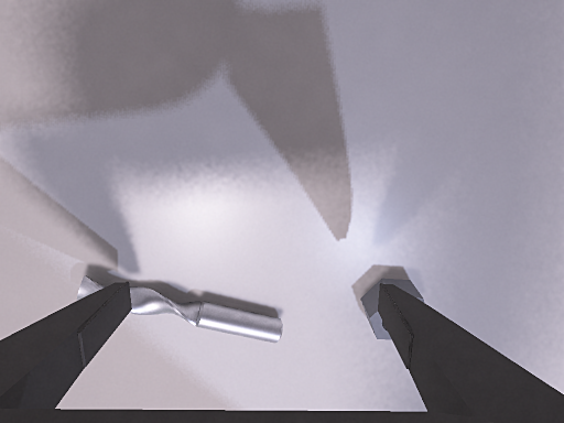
Query: Is point (271, 379) nearer to the point the photo was taken from than point (95, 14)? Yes or no?
Result: no
Query: Determine the distance from point (436, 11) to point (271, 379). Answer in centimetres. Number only.
Result: 18.3
Query: What is the true 3D distance from point (335, 151) to point (487, 316) (centimetres)? Number only.
Result: 13.1
Query: depth of point (329, 120)
Answer in centimetres. Number only.
Result: 13.1
Query: So how far away from us is point (262, 252) in this picture (centimetres)? Number only.
Result: 15.3
Query: Camera-to-point (335, 151) range (centimetres)? Number only.
Result: 13.7
Query: Would point (487, 316) be more than 40 centimeters from the camera in this shot? Yes or no?
Result: no
Query: how far point (262, 252) from point (95, 14)
Answer in centimetres. Number only.
Result: 10.2
